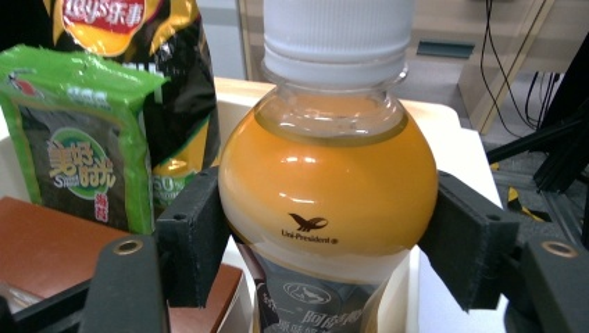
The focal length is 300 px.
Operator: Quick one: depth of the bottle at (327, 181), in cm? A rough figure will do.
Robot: 7 centimeters
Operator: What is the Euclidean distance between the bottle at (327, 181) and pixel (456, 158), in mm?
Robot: 313 millimeters
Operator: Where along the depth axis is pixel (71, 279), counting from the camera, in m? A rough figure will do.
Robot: 0.16 meters
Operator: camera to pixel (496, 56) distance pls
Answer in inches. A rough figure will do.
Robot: 47 inches
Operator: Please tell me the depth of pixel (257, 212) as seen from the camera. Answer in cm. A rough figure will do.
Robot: 7 centimeters
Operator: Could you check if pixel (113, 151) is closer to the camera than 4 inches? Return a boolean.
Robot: False
